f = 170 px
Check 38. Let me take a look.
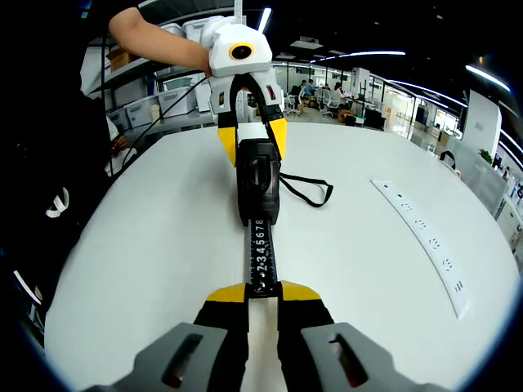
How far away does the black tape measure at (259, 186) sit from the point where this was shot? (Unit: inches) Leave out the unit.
6.6
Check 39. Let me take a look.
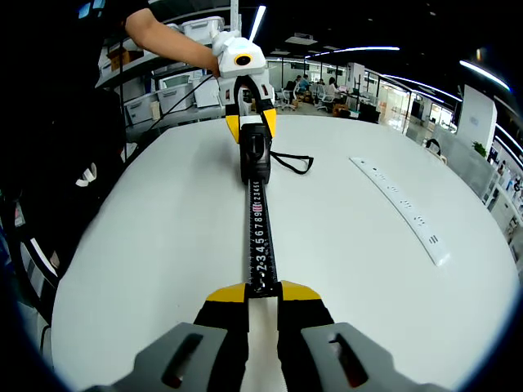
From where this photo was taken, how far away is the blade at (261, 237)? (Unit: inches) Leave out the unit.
6.3
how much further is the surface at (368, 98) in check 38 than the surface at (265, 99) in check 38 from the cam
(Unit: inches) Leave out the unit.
144.7
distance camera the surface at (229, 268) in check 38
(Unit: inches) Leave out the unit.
6.2
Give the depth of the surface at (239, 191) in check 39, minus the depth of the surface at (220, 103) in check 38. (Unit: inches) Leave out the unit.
3.0
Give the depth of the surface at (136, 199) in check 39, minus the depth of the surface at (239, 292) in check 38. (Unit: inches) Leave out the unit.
6.2
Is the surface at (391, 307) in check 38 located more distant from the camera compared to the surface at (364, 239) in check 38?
no
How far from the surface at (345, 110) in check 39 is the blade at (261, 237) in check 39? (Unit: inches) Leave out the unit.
180.1
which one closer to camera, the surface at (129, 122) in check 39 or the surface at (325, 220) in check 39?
surface at (325, 220) in check 39
